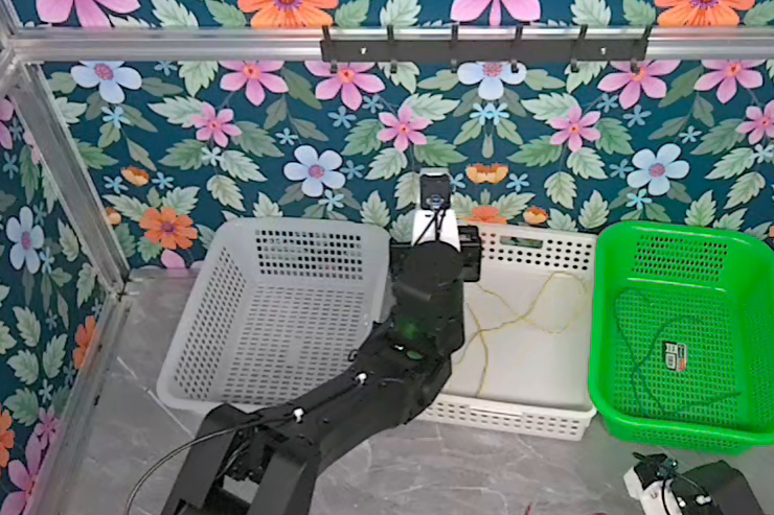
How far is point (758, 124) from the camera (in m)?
1.057
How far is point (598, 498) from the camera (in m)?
0.978
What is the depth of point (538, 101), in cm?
103.2
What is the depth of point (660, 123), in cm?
105.8
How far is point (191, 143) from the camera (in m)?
1.074
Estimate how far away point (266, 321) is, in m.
1.150
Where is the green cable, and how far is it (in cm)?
(638, 369), 109.4 cm
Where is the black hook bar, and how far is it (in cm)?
(391, 48), 93.4 cm
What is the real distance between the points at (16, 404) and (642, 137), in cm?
92.0
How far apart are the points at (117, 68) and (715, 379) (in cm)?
90.8
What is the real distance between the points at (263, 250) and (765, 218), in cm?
77.4
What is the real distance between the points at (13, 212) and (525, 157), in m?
0.694
